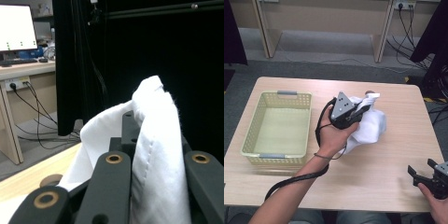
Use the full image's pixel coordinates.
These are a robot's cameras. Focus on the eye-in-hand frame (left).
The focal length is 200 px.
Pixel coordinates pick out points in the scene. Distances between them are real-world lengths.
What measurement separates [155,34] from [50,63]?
3.124 ft

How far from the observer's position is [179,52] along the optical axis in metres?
1.01

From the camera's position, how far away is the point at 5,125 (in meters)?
1.55

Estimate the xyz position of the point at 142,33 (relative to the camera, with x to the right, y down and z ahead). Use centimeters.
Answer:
(17.0, -44.0, 111.9)

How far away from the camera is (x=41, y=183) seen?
0.42m

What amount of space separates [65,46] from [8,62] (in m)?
0.62

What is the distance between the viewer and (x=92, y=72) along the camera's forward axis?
1423 mm

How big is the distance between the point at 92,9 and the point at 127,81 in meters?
0.48

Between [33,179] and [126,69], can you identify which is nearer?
[33,179]

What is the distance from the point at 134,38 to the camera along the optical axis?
1.17 metres

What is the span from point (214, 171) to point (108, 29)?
132.0cm

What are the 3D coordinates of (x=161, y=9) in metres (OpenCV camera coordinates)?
(0.251, -0.514, 0.997)

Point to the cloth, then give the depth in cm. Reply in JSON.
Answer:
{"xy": [156, 154], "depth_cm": 7.2}

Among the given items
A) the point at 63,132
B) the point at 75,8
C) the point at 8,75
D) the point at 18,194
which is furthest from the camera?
the point at 63,132

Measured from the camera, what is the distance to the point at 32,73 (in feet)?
5.12

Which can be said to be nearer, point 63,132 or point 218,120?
point 218,120

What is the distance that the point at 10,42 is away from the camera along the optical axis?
5.704ft

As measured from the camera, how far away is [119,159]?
0.07m
